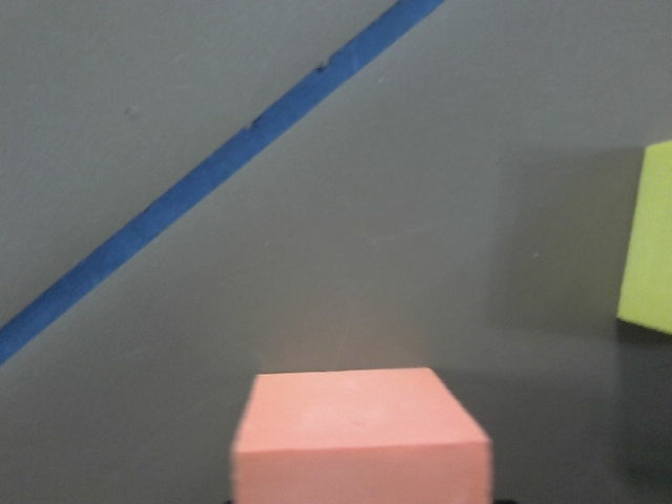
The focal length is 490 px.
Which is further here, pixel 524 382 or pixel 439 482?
pixel 524 382

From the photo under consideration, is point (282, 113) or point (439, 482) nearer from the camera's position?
point (439, 482)

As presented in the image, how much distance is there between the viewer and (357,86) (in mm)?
169

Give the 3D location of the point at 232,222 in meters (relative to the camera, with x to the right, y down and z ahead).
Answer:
(-0.036, -0.011, 0.170)

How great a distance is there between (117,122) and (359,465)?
0.136m

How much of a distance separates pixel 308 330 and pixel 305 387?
0.023m

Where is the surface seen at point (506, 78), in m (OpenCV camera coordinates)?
(0.060, -0.062, 0.171)

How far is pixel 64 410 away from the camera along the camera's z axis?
0.564ft

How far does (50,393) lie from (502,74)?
19.4cm

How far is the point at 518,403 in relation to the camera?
0.177 meters

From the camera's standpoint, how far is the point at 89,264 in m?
0.170

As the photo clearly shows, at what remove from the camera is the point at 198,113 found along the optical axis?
0.552ft

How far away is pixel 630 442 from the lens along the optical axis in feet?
0.587

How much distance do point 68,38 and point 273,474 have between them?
156 millimetres

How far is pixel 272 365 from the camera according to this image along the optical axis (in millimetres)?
173

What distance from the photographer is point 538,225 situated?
17.4 centimetres

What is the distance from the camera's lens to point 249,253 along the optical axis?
171 mm

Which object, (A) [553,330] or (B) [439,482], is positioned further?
(A) [553,330]

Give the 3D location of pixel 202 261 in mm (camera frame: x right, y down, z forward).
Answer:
(-47, 3, 171)

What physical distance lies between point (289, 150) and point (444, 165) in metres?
0.055
